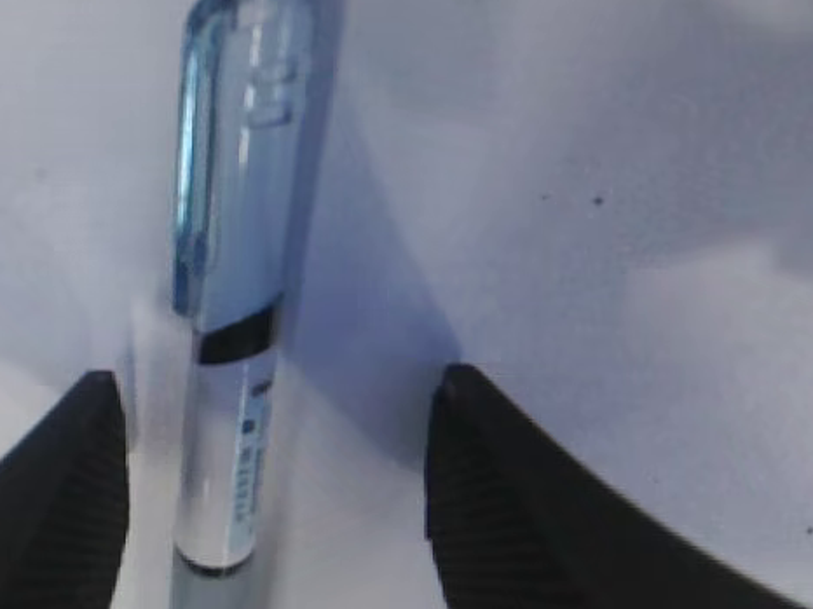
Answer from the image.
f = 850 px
(1) How much should the hand move up or down, in its own frame, to line up with the light-blue pen seen at column 248, row 32?
Solution: up 51 millimetres
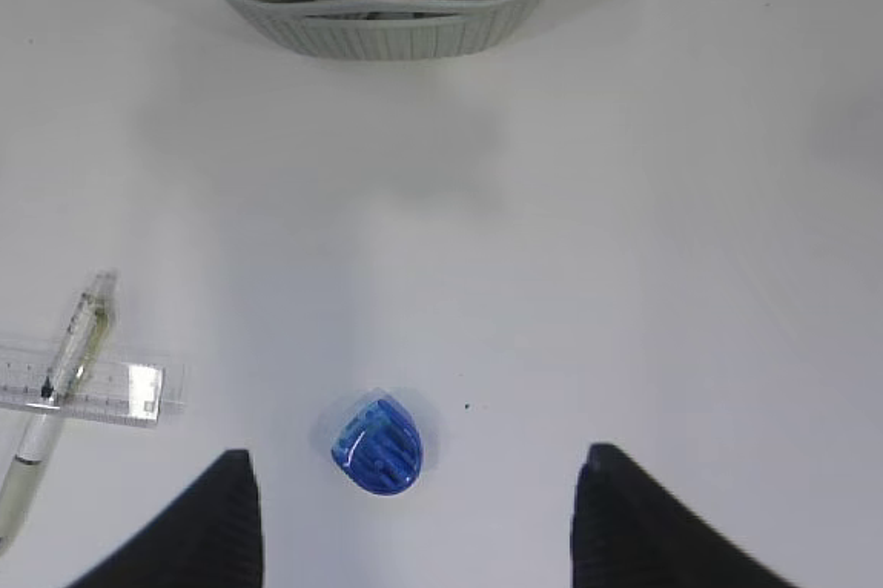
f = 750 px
(2) How much should the hand move up or down, in its own frame, to line up with the basket seen at column 449, row 28?
Solution: up 51 millimetres
